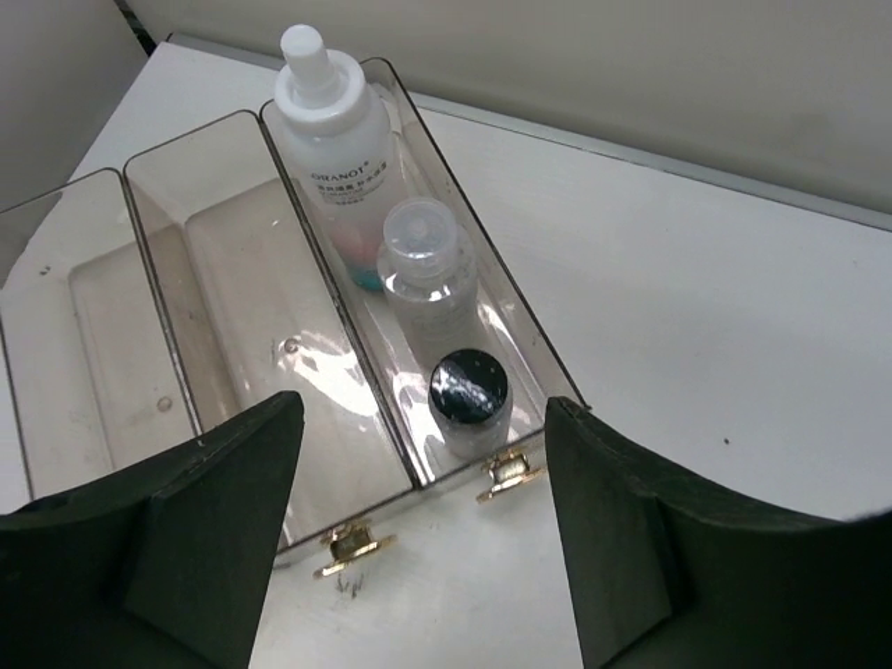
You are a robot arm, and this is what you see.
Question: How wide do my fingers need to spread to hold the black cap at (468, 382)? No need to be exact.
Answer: 3 cm

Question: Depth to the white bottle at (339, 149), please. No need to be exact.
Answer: 20 cm

